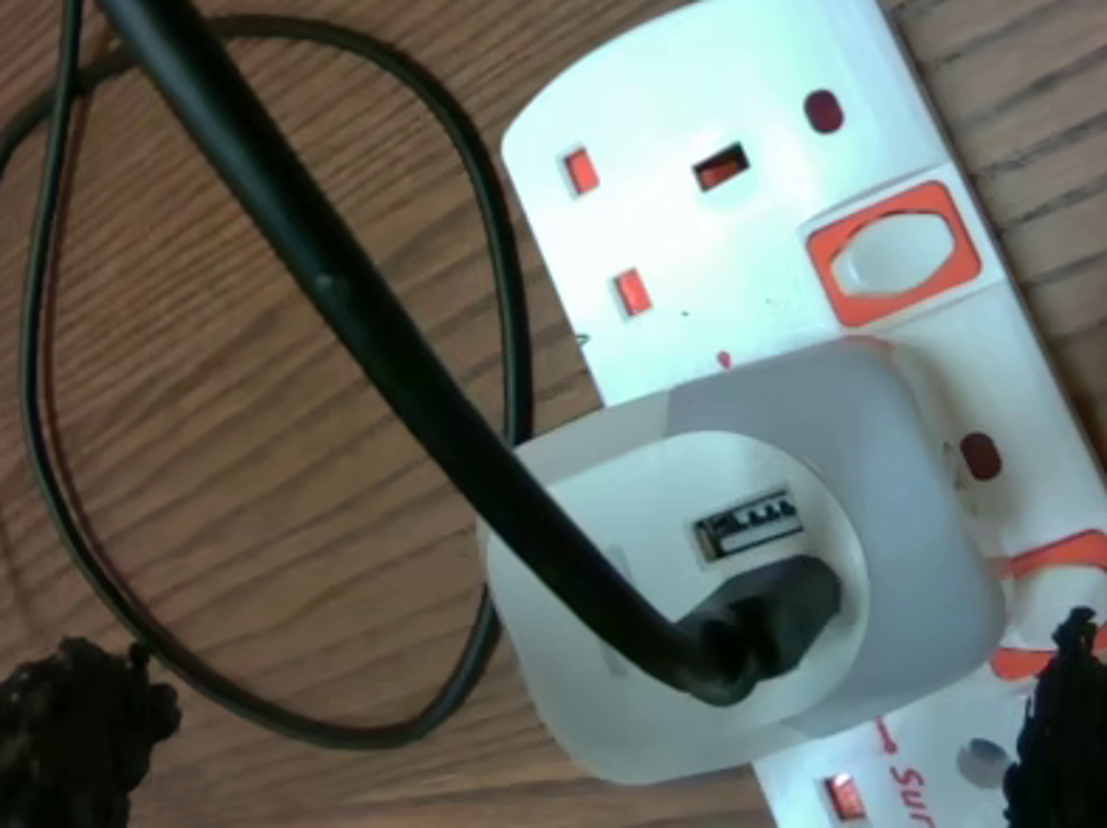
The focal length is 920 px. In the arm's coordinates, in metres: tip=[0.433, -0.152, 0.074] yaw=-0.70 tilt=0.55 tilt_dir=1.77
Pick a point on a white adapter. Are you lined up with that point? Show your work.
White adapter: at (773, 463)
Where the gripper would land: (671, 622)
Offset right in the picture ~ 0.012 m
Offset up in the picture ~ 0.022 m
Picture right, in the arm's axes = (cos(yaw), sin(yaw)) = (cos(-0.70), sin(-0.70)) = (0.765, -0.644)
Picture up, in the arm's axes = (-sin(yaw), cos(yaw)) = (0.644, 0.765)
Move = offset right * picture right + offset up * picture up = 0.012 * (0.765, -0.644) + 0.022 * (0.644, 0.765) = (0.023, 0.009) m
Goal = tip + move = (0.433, -0.152) + (0.023, 0.009) = (0.456, -0.143) m
Distance to move = sqrt(0.023**2 + 0.009**2) = 0.025 m
Lined up (within 0.02 m)? 0.025 >= 0.02, so no
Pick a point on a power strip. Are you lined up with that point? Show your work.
Power strip: at (759, 226)
Where the gripper would land: (671, 622)
Offset right in the picture ~ 0.000 m
Offset up in the picture ~ 0.051 m
Picture right, in the arm's axes = (cos(yaw), sin(yaw)) = (cos(-0.70), sin(-0.70)) = (0.765, -0.644)
Picture up, in the arm's axes = (-sin(yaw), cos(yaw)) = (0.644, 0.765)
Move = offset right * picture right + offset up * picture up = 0.000 * (0.765, -0.644) + 0.051 * (0.644, 0.765) = (0.033, 0.039) m
Goal = tip + move = (0.433, -0.152) + (0.033, 0.039) = (0.466, -0.113) m
Distance to move = sqrt(0.033**2 + 0.039**2) = 0.051 m
Lined up (within 0.02 m)? 0.051 >= 0.02, so no
